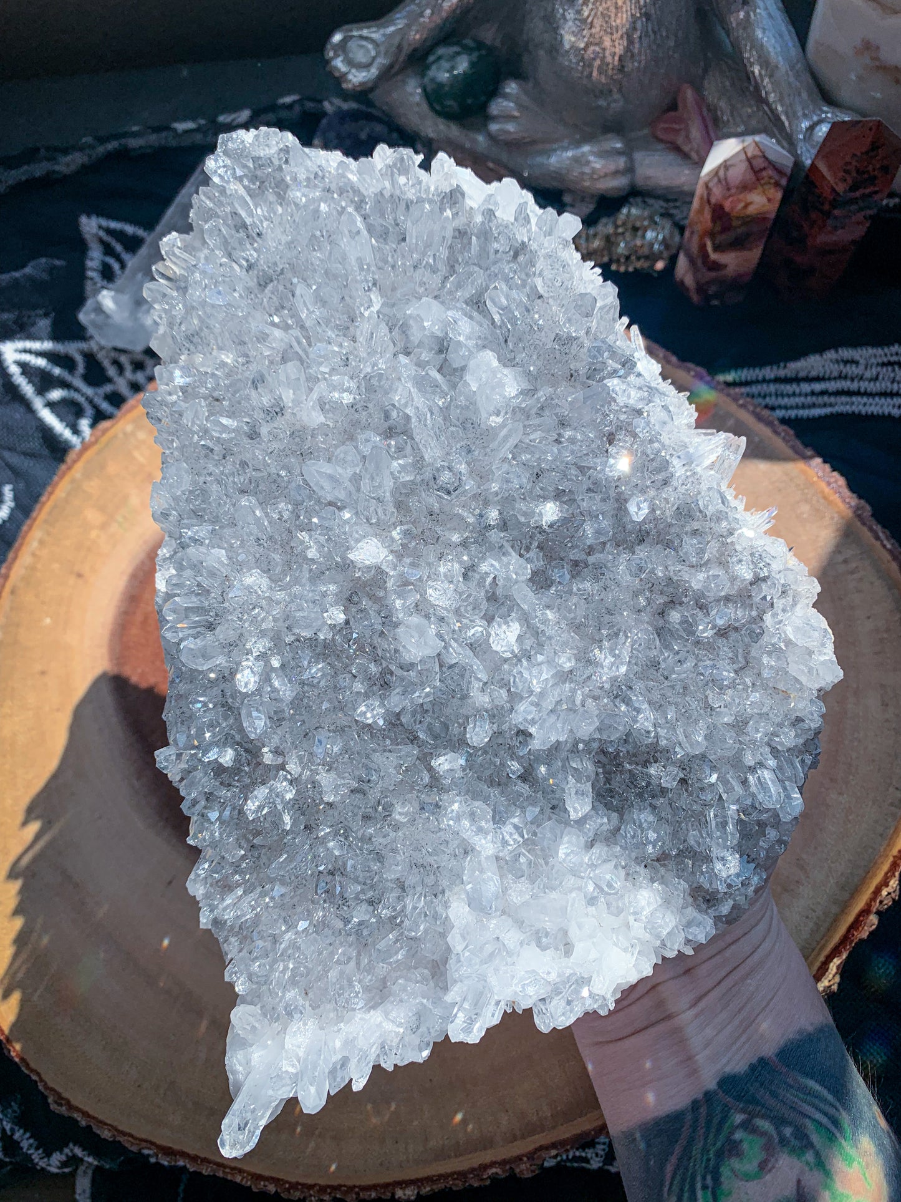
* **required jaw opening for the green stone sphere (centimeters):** 4.0
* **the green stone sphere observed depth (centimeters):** 56.6
